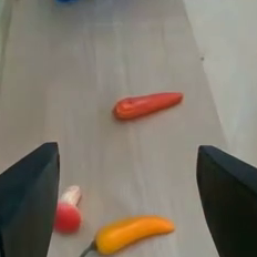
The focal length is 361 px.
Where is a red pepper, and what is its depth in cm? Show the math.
Location: (146, 104)
Endpoints: (114, 111), (181, 100)
Size in pixels = √((181 − 114)² + (111 − 100)²) = 68 px
Actual size ≈ 5.5 cm
Depth = focal length × actual size / size in pixels = 361 × 5.5 / 68 = 29.2 cm
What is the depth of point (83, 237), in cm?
24.4
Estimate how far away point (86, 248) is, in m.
0.237
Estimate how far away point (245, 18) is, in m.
0.329
